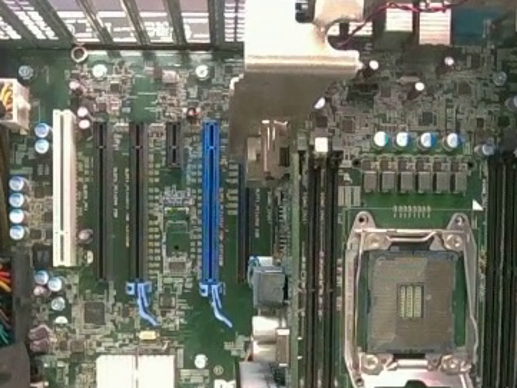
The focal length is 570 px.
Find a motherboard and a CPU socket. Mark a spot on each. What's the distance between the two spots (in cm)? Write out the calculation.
Motherboard: at (145, 225), depth ≈ 32.3 cm
CPU socket: at (406, 275), depth ≈ 32.4 cm
Difference in the image plane ≈ 15.2 cm
Depth difference = 32.4 - 32.3 = 0.1 cm
Distance = sqrt(difference in the image plane^2 + depth difference^2) = sqrt(15.2^2 + 0.1^2) = 15.2 cm
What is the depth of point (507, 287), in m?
0.33
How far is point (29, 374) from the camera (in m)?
0.30
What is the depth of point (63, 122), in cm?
30.9
